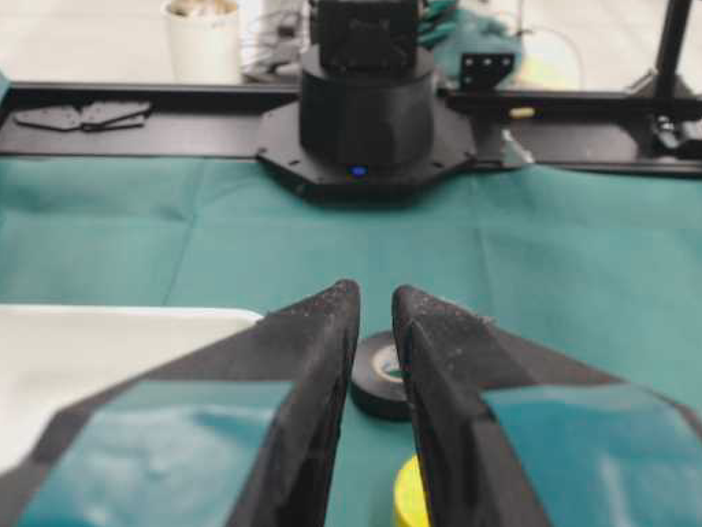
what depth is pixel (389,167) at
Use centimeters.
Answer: 77.9 cm.
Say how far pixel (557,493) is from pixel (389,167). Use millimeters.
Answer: 704 mm.
